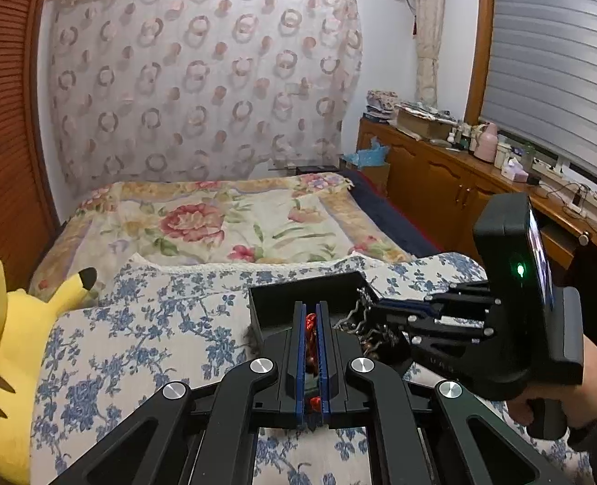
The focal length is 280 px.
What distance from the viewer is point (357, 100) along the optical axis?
6.709ft

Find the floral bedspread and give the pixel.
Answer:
(229, 222)

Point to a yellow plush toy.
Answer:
(5,368)

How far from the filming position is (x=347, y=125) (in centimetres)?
213.8

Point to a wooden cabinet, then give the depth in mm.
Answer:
(458, 185), 1371 mm

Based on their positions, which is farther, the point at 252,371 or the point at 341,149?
the point at 341,149

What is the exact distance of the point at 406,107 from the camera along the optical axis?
162.6cm

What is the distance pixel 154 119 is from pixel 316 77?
3.894ft

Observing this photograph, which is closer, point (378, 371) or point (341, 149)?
point (378, 371)

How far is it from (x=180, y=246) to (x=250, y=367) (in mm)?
888

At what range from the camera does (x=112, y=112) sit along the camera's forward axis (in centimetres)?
144.6

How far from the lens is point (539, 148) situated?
1181mm

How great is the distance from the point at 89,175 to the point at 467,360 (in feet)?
7.381

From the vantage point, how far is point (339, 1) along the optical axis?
1.497 metres

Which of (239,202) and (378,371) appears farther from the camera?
(239,202)

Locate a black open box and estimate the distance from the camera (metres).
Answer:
(312, 295), 0.309 metres

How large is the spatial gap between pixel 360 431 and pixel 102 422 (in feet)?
0.815

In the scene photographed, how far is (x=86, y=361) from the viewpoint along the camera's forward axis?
0.755ft

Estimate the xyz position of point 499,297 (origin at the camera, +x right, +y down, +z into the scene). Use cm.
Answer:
(10.4, 2.9, 11.7)

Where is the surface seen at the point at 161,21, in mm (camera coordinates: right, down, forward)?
(-912, -1419, 1237)

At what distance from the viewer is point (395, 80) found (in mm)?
2015
